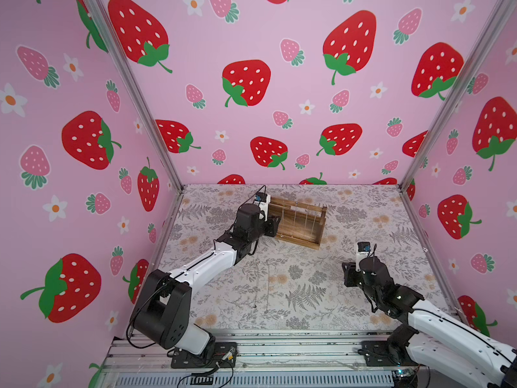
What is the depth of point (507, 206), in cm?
69.3
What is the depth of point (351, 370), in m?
0.731
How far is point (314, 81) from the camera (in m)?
0.889
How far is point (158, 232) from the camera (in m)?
1.072
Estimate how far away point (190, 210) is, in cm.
113.9
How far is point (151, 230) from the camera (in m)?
1.017
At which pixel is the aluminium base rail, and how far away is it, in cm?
(304, 358), 75.3 cm
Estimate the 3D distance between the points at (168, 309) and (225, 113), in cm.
77.4
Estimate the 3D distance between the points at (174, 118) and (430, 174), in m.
1.148
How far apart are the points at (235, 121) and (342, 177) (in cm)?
60.7
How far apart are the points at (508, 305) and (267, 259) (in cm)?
77.7
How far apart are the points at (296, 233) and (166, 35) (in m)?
0.854
